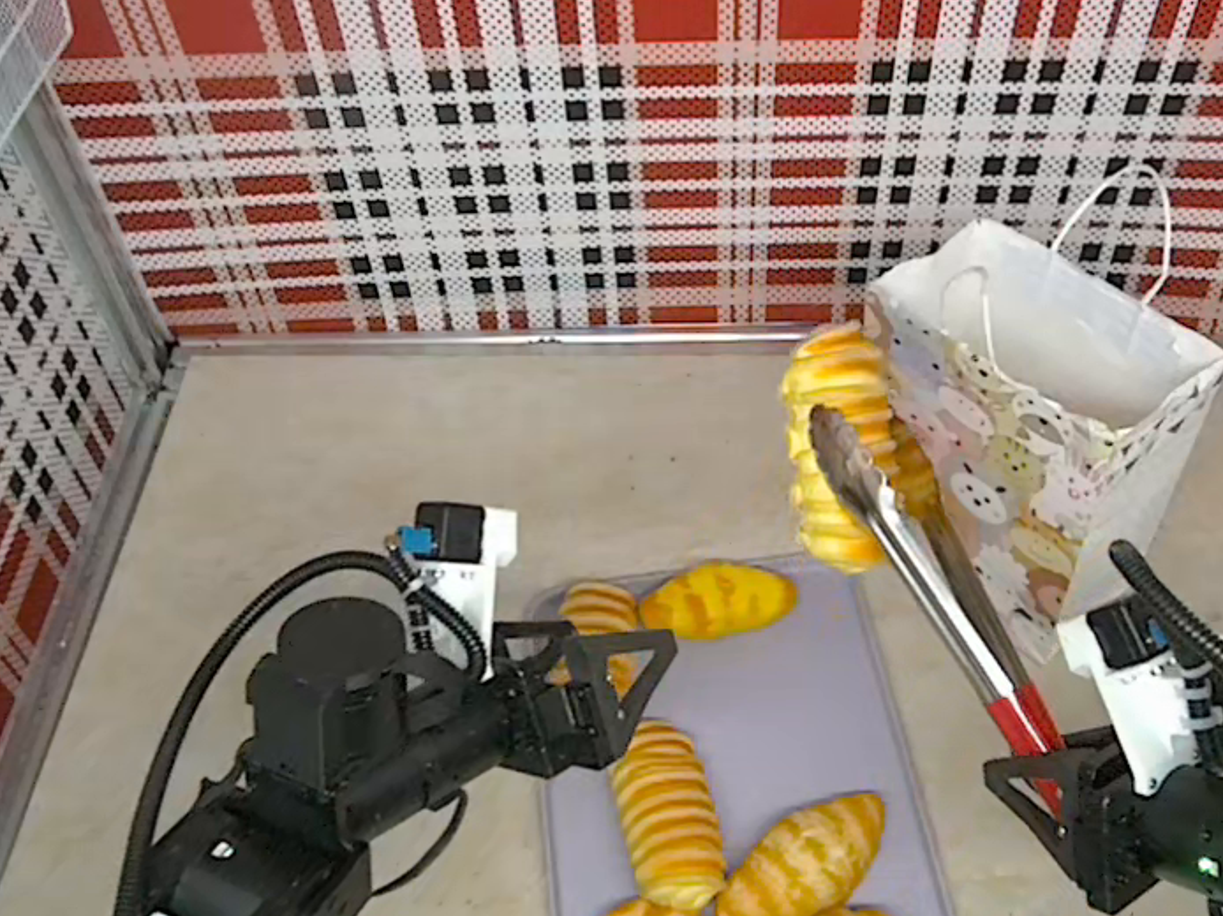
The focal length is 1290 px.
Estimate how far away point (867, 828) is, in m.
0.89
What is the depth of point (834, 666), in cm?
98.6
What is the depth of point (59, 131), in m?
1.07
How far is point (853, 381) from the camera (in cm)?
73.7
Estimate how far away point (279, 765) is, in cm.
57.2
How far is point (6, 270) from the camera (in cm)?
104.2
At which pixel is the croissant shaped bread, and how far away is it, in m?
(811, 862), 0.867 m
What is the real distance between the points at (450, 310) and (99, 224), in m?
0.32
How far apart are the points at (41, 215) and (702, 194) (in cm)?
56.5
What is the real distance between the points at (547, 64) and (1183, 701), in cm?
71.6
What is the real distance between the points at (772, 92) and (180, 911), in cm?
78.7
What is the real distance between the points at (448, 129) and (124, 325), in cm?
37.1
